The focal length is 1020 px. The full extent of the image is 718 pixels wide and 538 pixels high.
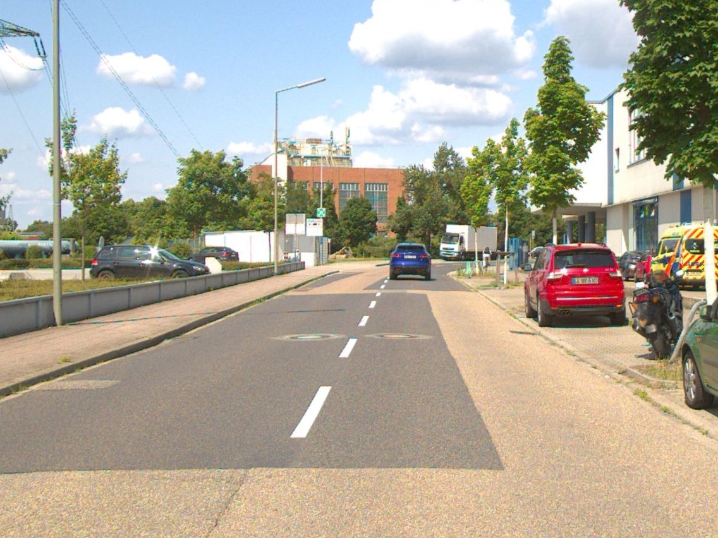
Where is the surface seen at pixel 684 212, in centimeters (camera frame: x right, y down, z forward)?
(1492, -247, 4585)

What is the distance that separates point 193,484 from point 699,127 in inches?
340

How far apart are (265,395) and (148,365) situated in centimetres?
383

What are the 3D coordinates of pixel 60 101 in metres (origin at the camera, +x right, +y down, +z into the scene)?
(-5.43, -2.92, 19.02)

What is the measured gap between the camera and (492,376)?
12853 millimetres

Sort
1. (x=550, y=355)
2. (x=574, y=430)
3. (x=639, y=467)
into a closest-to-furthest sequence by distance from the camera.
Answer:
(x=639, y=467), (x=574, y=430), (x=550, y=355)

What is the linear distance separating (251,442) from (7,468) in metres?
1.83

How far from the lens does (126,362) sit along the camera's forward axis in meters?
15.0

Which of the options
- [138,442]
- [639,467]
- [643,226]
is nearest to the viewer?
[639,467]

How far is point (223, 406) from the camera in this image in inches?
404

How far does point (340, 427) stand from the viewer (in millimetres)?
8897

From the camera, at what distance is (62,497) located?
649cm

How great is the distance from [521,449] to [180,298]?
22.5 metres

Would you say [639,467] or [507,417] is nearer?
[639,467]

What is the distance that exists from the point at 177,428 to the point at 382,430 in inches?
70.9

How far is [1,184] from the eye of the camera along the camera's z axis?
75.6 ft

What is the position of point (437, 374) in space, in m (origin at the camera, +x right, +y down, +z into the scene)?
(0.99, 1.26, 12.84)

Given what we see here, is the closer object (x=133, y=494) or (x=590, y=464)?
(x=133, y=494)

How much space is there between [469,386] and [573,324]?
1080 centimetres

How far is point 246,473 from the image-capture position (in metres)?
7.12

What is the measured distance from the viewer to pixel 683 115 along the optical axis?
1203cm

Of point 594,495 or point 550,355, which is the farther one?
point 550,355

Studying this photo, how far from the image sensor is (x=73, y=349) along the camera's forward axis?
1594 cm
